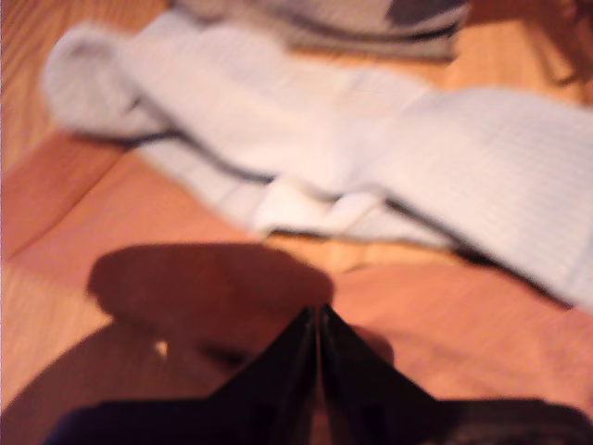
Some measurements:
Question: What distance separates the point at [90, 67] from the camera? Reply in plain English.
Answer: 15.8 cm from the camera.

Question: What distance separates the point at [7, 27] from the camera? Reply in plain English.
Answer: 23.8 cm from the camera.

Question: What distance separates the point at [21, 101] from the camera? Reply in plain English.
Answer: 21.8 cm from the camera.

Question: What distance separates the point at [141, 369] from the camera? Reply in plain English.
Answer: 16.6 cm from the camera.

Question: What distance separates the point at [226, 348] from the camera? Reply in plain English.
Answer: 15.4 cm from the camera.

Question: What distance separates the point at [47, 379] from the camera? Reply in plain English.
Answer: 16.7 cm from the camera.

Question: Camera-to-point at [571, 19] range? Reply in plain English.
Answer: About 22.0 cm.

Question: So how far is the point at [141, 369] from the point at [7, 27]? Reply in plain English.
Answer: Looks like 21.3 cm.

